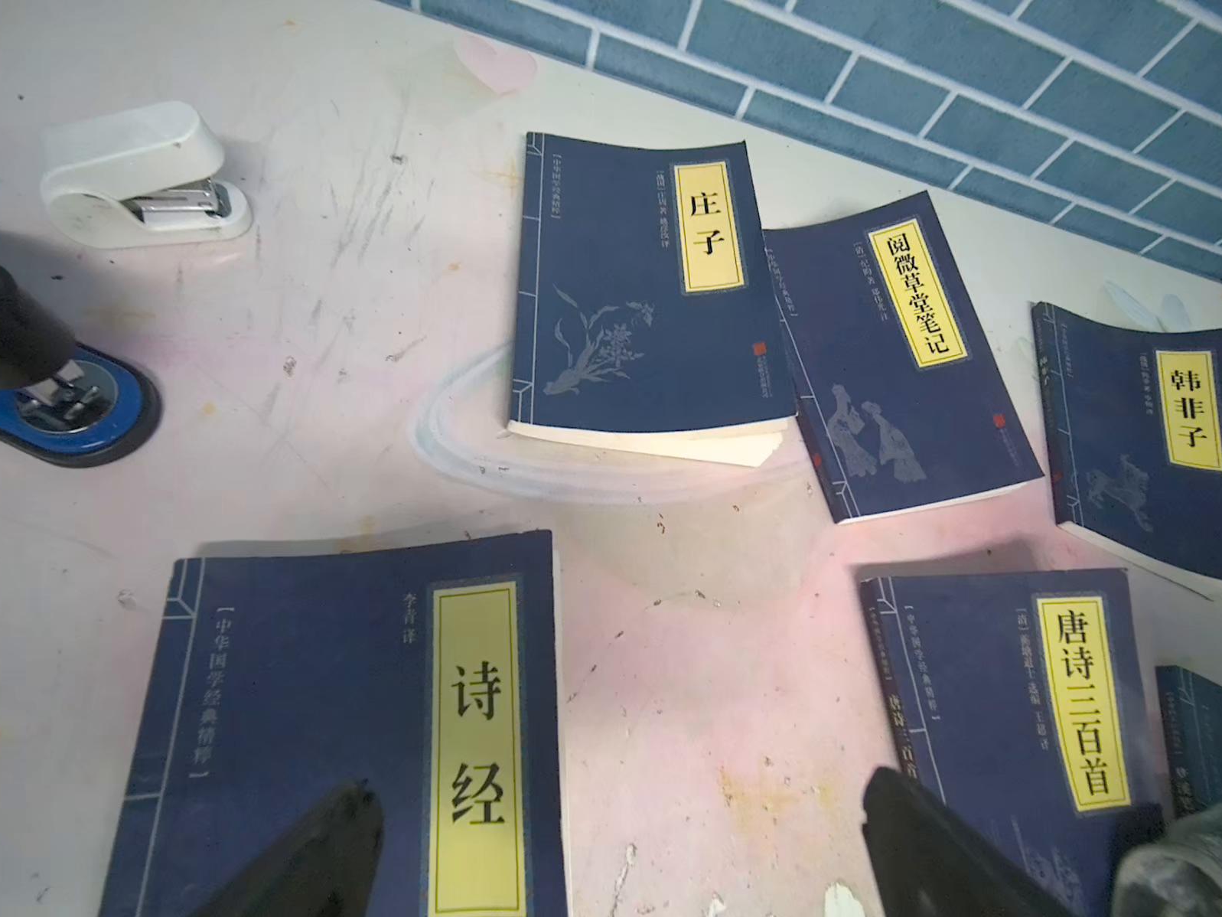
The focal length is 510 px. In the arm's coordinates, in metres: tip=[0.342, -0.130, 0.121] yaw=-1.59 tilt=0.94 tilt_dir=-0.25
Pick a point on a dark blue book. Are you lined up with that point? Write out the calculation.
Dark blue book: pixel (316, 716)
Spot straight below the gripper: (551, 769)
Gap right in the picture ~ -0.072 m
Gap up in the picture ~ 0.014 m
Picture right, in the arm's axes = (cos(yaw), sin(yaw)) = (cos(-1.59), sin(-1.59)) = (-0.019, -1.000)
Picture up, in the arm's axes = (-sin(yaw), cos(yaw)) = (1.000, -0.019)
Move = gap right * picture right + gap up * picture up = -0.072 * (-0.019, -1.000) + 0.014 * (1.000, -0.019) = (0.015, 0.072) m
Target = tip + move = (0.342, -0.130) + (0.015, 0.072) = (0.357, -0.058) m
Distance to move = sqrt(0.015**2 + 0.072**2) = 0.074 m
Lined up (within 0.02 m)? 0.074 >= 0.02, so no
